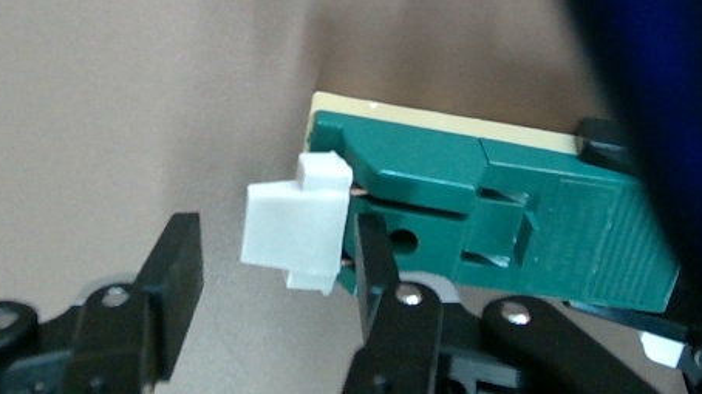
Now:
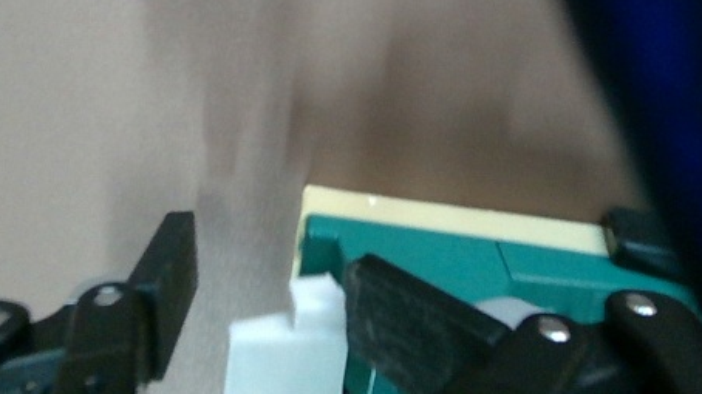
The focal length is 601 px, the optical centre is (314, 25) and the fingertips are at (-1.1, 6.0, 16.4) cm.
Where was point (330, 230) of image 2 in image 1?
[335, 123]
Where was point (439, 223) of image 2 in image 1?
[432, 123]
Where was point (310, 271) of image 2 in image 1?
[317, 148]
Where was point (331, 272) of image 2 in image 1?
[336, 151]
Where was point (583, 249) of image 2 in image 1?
[555, 149]
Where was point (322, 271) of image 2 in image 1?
[328, 149]
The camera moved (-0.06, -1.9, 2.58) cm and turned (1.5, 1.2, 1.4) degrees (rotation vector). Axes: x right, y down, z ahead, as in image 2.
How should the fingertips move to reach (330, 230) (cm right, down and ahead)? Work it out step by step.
In image 1: (335, 123)
Lens distortion: small
With the camera's turn undone = (335, 123) rotated by (-1.5, -1.2, -1.4) degrees = (325, 139)
Shift in y = 139 - 230 = -91 px
Pixels from centre = 139 - 25 = 114 px
Depth = (focal length * move down - pixels from centre * move ahead) / shift = (601 * (-1.9) - 114 * 2.58) / (-91) = (-1141.9 - 294.12) / (-91) = -1436.02 / (-91) = 15.8 cm
Right of the camera = (x - centre x) * depth / focal length = (330 - 314) * 15.8 / 601 = 0.4 cm
Down from the camera = (y - centre y) * depth / focal length = (230 - 25) * 15.8 / 601 = 5.4 cm
Offset = (right, down, depth) - fingertips = (0.4, 5.4, 15.8) - (-1.1, 6.0, 16.4) = (1.5, -0.6, -0.6) cm
Is that point where the fingertips would close? yes
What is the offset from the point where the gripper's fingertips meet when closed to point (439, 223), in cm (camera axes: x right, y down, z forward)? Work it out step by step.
In image 1: (432, 123)
Lens distortion: small
With the camera's turn undone = (432, 123) rotated by (-1.5, -1.2, -1.4) degrees = (422, 136)
Shift in y = 136 - 223 = -87 px
Pixels from centre = 136 - 25 = 111 px
Depth = (focal length * move down - pixels from centre * move ahead) / shift = (601 * (-1.9) - 111 * 2.58) / (-87) = (-1141.9 - 286.38) / (-87) = -1428.28 / (-87) = 16.4 cm
Right of the camera = (x - centre x) * depth / focal length = (439 - 314) * 16.4 / 601 = 3.4 cm
Down from the camera = (y - centre y) * depth / focal length = (223 - 25) * 16.4 / 601 = 5.4 cm
Offset = (right, down, depth) - fingertips = (3.4, 5.4, 16.4) - (-1.1, 6.0, 16.4) = (4.5, -0.6, 0.0) cm
Is that point where the fingertips would close? maybe
